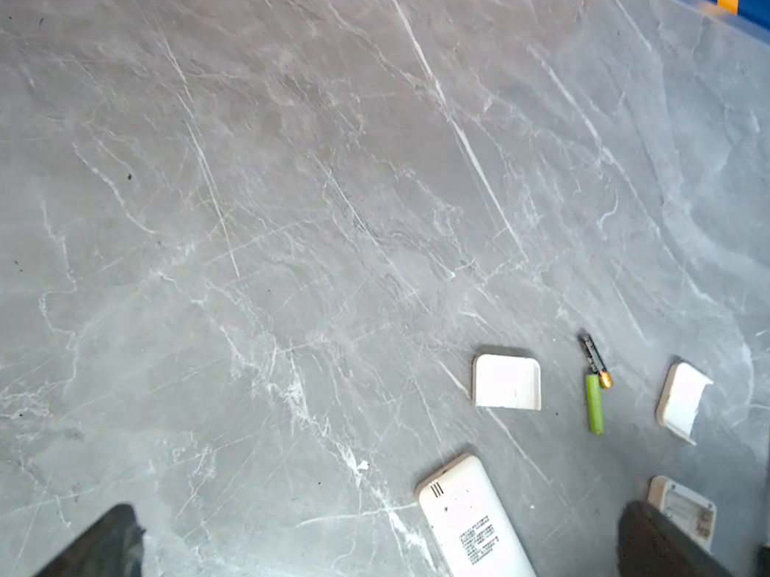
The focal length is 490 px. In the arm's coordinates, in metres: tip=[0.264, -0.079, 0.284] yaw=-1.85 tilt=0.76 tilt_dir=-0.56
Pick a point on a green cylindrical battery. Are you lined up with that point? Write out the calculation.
Green cylindrical battery: pixel (593, 379)
Where the gripper would land if it went straight down: (279, 430)
Offset right in the image ≈ 0.251 m
Offset up in the image ≈ 0.030 m
Image right, in the arm's axes = (cos(yaw), sin(yaw)) = (cos(-1.85), sin(-1.85)) = (-0.276, -0.961)
Image up, in the arm's axes = (-sin(yaw), cos(yaw)) = (0.961, -0.276)
Move = offset right × image right + offset up × image up = 0.251 × (-0.276, -0.961) + 0.030 × (0.961, -0.276) = (-0.040, -0.249) m
Goal = tip + move = (0.264, -0.079) + (-0.040, -0.249) = (0.224, -0.328) m
Length of the move = √((-0.040)² + (-0.249)²) = 0.252 m
Lined up (within 0.02 m)? 0.252 ≥ 0.02, so no
